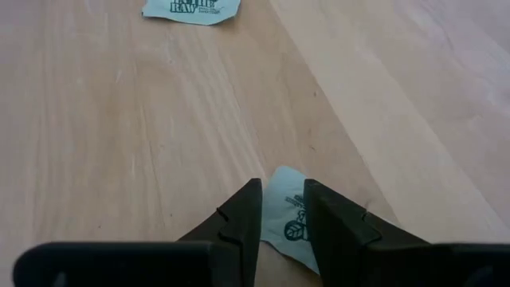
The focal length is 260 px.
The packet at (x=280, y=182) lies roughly 0.006 m from the fingertips.
